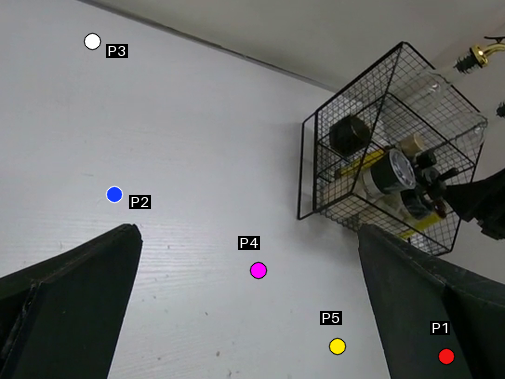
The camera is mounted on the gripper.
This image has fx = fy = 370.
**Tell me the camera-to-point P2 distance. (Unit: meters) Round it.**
0.42 metres

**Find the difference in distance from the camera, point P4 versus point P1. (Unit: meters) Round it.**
0.42 metres

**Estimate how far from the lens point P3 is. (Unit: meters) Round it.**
0.50 metres

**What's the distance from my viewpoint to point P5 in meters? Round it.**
0.52 metres

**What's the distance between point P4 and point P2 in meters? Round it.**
0.21 metres

